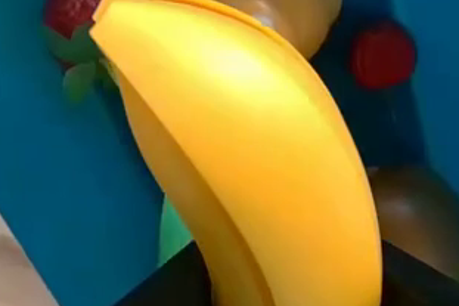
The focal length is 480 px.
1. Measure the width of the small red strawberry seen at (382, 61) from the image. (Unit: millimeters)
21
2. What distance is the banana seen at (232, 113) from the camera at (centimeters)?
7.0
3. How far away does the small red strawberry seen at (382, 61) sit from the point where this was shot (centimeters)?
15.0
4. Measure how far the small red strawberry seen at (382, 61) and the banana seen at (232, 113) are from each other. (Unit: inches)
3.7
